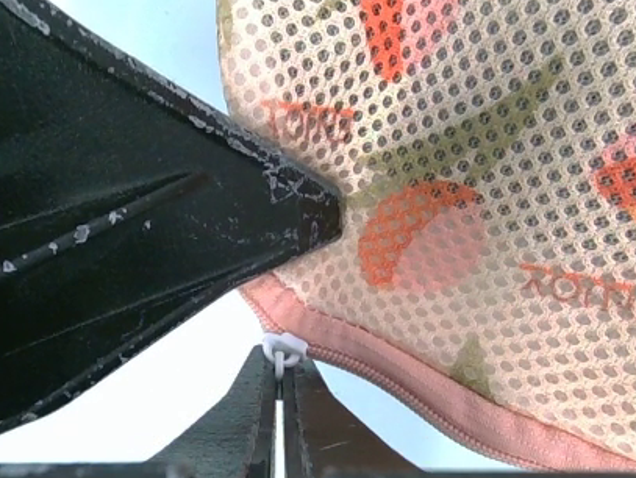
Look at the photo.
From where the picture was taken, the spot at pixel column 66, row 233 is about 98 millimeters away.
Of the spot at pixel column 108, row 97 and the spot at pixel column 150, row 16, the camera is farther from the spot at pixel column 150, row 16.
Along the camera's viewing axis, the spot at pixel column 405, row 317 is 124 millimeters out.
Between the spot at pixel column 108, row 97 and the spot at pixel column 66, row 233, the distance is 23 millimeters.
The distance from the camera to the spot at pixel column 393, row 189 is 122 millimeters.
